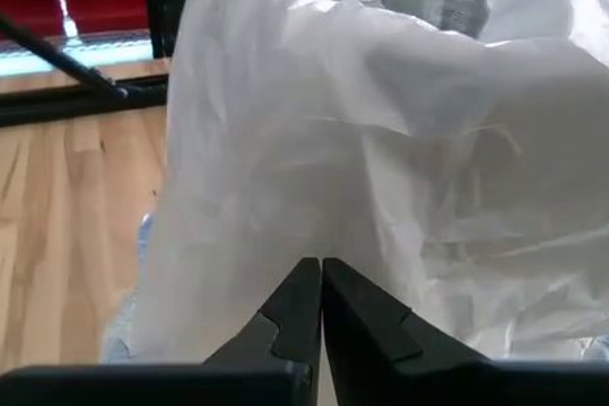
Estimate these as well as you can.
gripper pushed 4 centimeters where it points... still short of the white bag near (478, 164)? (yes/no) no
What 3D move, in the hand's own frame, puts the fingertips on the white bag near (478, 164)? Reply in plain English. The fingertips will meet the white bag near (478, 164) after a gripper-frame move of 4.3 centimeters right, 2.5 centimeters up and 1.8 centimeters forward.
